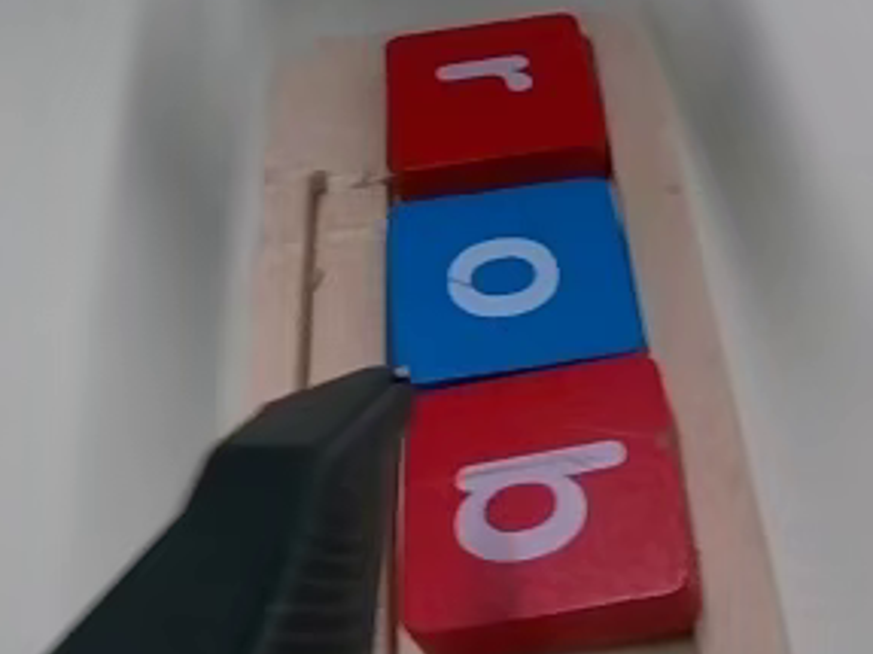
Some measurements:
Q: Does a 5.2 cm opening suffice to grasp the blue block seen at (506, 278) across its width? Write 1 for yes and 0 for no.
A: 1
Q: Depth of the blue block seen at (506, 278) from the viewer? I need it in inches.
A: I'd say 6.1 in.
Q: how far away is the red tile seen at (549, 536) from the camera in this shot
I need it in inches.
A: Depth: 5.1 in.
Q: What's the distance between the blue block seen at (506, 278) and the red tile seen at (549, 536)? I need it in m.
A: Around 0.038 m.
